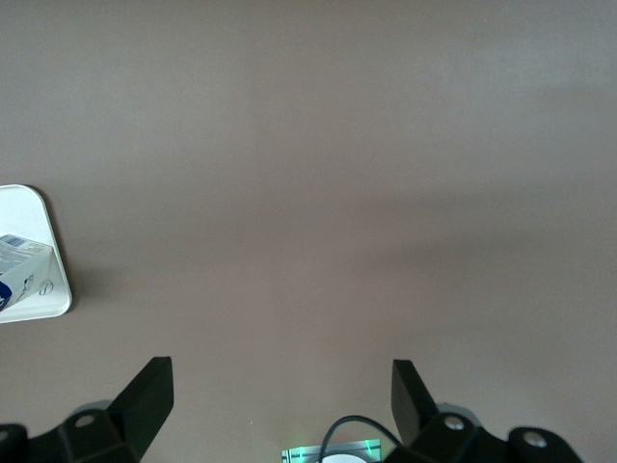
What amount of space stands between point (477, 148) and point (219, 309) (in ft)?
1.645

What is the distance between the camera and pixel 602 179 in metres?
0.614

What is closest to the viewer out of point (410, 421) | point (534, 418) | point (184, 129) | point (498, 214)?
point (410, 421)

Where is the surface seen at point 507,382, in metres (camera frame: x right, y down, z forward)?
(0.376, 0.286, 0.707)

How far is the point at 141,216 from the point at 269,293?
0.242 meters

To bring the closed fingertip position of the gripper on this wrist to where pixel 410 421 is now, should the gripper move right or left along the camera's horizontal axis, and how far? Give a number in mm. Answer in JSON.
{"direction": "right", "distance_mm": 43}

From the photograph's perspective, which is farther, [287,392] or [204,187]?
[287,392]

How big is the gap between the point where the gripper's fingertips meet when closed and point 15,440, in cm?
9.4

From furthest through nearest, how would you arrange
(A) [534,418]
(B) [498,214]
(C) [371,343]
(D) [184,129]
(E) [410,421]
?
(A) [534,418] > (C) [371,343] > (B) [498,214] > (D) [184,129] > (E) [410,421]

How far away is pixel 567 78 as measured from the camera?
0.570 meters

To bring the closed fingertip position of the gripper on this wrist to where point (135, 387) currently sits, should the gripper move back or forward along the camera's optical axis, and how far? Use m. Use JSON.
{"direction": "back", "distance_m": 0.039}

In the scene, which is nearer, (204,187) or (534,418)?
(204,187)

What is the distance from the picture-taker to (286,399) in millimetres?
692

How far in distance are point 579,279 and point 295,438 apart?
60.1 cm

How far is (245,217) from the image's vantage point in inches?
23.65

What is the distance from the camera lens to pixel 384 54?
1.800ft

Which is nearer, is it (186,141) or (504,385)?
(186,141)

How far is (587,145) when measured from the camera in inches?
23.54

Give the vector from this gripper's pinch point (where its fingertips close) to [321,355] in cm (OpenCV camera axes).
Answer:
(3.0, 16.1, 50.8)

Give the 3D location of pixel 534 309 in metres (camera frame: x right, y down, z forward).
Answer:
(0.405, 0.138, 0.670)

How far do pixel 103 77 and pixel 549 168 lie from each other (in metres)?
0.706

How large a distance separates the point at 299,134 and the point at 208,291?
0.984 feet

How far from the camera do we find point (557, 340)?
68.9 cm

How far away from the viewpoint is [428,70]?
0.558 meters

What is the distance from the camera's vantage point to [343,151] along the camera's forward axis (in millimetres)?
582

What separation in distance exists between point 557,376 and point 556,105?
0.501m

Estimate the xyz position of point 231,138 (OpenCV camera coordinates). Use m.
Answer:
(-0.120, -0.144, 0.568)
